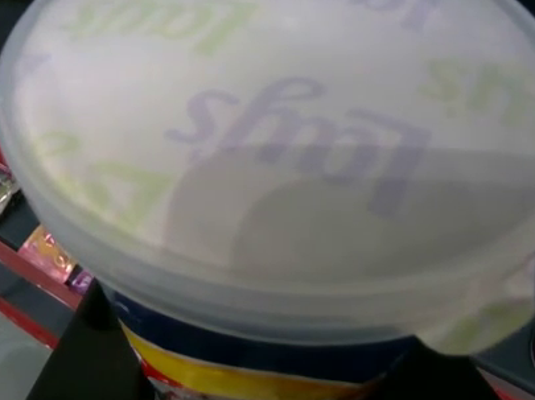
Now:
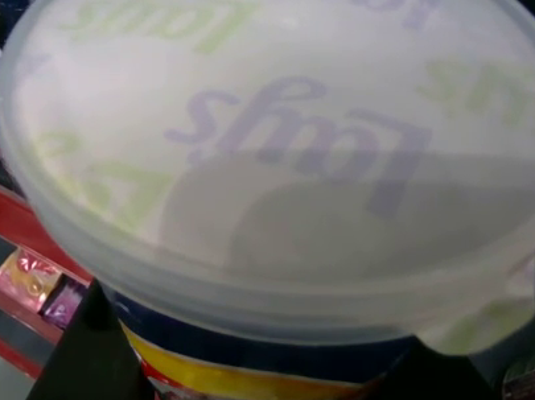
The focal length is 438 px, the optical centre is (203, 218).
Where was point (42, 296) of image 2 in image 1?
[69, 267]
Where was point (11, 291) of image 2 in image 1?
[38, 262]
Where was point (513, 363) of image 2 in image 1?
out of view
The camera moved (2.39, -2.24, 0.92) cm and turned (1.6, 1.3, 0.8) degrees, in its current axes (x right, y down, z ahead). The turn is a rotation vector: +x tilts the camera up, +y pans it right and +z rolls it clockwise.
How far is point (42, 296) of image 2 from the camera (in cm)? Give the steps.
Match in image 1: (69, 267)
Lens distortion: small
Corrected for the turn = (69, 267) rotated by (-1.6, -1.3, -0.8) degrees = (58, 282)
Parallax in x = 58 - 42 = 16 px
Pixels from centre = 58 - 203 = -145 px
Depth = (focal length * move right - pixels from centre * move ahead) / parallax = (438 * 2.39 - (-145) * 0.92) / 16 = (1046.82 - (-133.4)) / 16 = 1180.22 / 16 = 73.8 cm
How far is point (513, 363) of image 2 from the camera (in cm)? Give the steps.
Match in image 1: out of view, so can't triangulate
Depth by eye ≈ 26.3 cm
